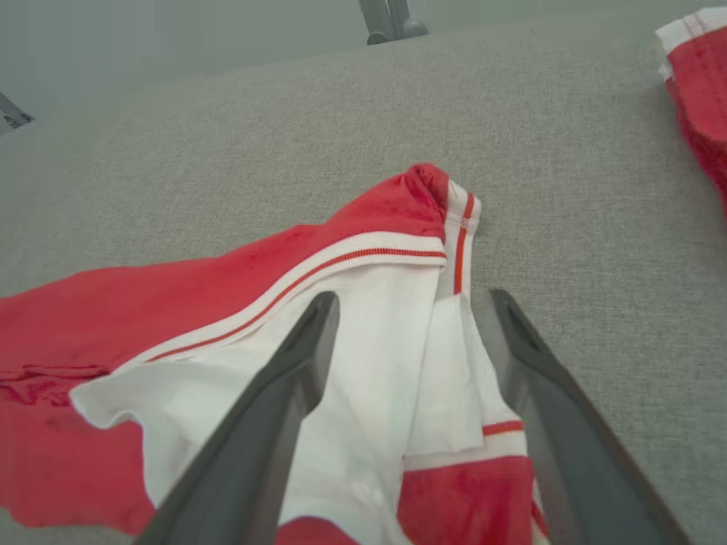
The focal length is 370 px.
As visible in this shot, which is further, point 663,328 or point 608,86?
point 608,86

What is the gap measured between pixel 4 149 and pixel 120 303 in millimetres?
391

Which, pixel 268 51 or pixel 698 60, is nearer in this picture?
pixel 698 60

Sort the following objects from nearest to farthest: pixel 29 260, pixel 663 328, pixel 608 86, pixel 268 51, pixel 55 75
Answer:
1. pixel 663 328
2. pixel 608 86
3. pixel 29 260
4. pixel 268 51
5. pixel 55 75

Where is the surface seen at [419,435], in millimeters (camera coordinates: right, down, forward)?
(22, 63, 142)

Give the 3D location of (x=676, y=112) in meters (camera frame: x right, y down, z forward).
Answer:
(0.168, -0.087, 0.181)

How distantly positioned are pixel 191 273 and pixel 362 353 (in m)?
0.13

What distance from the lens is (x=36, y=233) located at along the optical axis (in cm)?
32.2

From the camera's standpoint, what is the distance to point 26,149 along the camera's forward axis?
16.73 inches

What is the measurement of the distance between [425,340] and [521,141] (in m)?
0.13

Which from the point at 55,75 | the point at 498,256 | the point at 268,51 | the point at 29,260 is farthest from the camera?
the point at 55,75

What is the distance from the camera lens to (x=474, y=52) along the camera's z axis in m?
0.26

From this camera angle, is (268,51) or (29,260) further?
(268,51)

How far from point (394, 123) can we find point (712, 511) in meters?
0.24

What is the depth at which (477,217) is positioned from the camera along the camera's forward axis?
0.18 m

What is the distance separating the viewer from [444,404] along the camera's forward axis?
0.14 meters

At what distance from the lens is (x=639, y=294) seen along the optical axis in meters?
0.15

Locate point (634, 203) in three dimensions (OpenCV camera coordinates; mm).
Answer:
(129, -33, 165)

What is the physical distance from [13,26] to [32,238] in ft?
2.12

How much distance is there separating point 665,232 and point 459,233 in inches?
3.63

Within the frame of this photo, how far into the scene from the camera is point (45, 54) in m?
0.72

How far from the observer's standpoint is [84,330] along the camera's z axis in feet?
0.74

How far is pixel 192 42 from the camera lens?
639 mm
